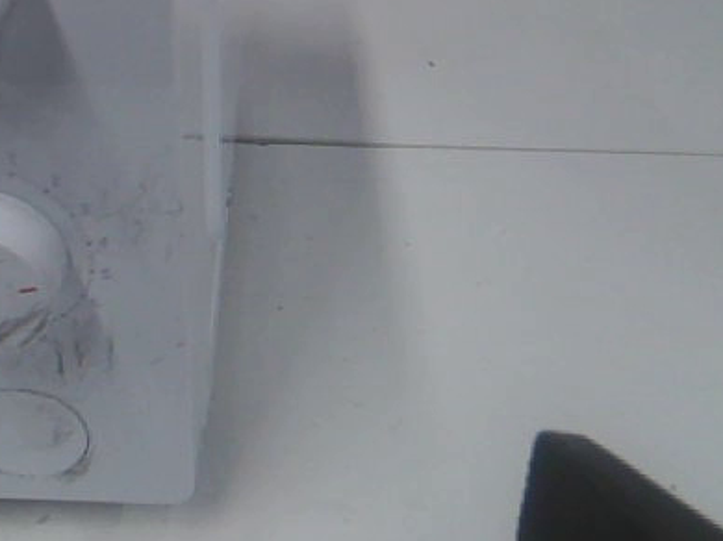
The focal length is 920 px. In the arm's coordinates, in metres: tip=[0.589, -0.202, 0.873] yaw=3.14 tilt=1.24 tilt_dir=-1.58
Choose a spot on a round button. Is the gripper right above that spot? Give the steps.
Round button: at (26, 432)
Going straight down, the gripper lands: below the picture
Gap right in the picture ≈ -0.051 m
Gap up in the picture ≈ 0.095 m
Picture right, in the arm's axes = (cos(yaw), sin(yaw)) = (cos(3.14), sin(3.14)) = (-1.000, 0.002)
Picture up, in the arm's axes = (-sin(yaw), cos(yaw)) = (-0.002, -1.000)
Move = gap right × picture right + gap up × picture up = -0.051 × (-1.000, 0.002) + 0.095 × (-0.002, -1.000) = (0.051, -0.095) m
Target = tip + move = (0.589, -0.202) + (0.051, -0.095) = (0.640, -0.297) m
Length of the move = √(0.051² + (-0.095)²) = 0.108 m
Lined up (within 0.02 m)? 0.108 ≥ 0.02, so no
